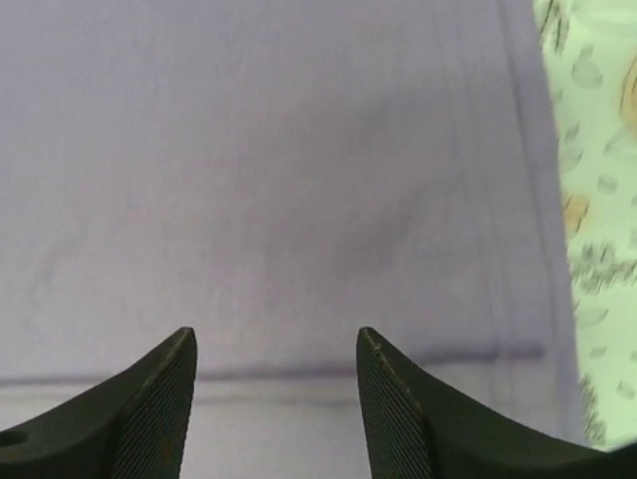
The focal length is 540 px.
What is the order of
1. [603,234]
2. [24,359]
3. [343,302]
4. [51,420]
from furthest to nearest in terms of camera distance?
[24,359]
[343,302]
[603,234]
[51,420]

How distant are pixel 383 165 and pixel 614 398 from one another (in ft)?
0.402

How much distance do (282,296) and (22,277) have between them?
5.02 inches

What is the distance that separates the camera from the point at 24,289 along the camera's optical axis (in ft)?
0.810

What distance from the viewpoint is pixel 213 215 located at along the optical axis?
8.62 inches

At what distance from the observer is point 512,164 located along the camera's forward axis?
193 millimetres

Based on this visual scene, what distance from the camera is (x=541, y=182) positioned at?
193mm

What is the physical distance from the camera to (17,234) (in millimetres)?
240

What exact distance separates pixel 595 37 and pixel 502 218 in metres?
0.063

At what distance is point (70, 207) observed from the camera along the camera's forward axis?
231mm

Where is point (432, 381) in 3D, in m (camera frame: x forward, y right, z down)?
(0.103, 0.022, 0.027)

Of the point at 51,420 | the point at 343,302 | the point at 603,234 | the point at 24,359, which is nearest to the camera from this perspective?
the point at 51,420

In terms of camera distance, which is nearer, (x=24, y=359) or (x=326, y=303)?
(x=326, y=303)

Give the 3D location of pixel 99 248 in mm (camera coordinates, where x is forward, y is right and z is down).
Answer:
(233, -97, 4)

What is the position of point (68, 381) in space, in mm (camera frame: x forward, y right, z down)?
(255, -124, 70)

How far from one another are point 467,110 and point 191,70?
0.336 ft

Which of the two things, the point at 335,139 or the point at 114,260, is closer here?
the point at 335,139

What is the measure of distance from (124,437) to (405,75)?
155 mm

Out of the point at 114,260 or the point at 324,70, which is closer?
the point at 324,70

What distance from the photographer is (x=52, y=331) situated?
0.818 ft

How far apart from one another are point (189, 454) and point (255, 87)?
171 millimetres

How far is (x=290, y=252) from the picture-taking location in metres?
0.216

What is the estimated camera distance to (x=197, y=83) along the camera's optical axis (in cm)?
20.8
